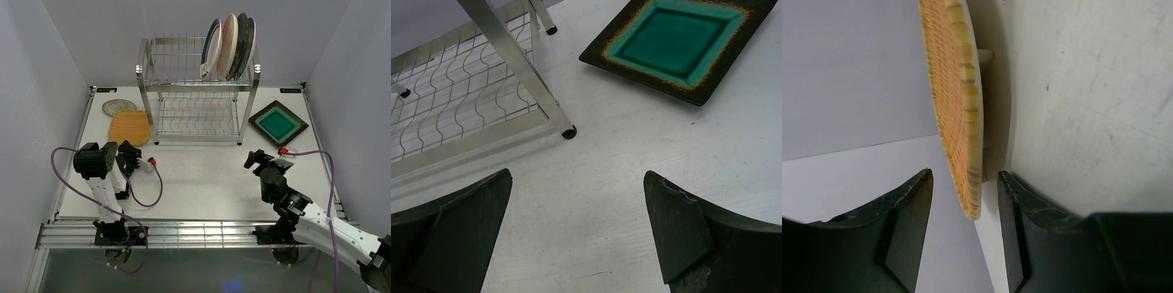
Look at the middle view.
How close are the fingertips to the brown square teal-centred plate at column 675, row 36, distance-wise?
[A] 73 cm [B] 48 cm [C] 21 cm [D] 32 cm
[D]
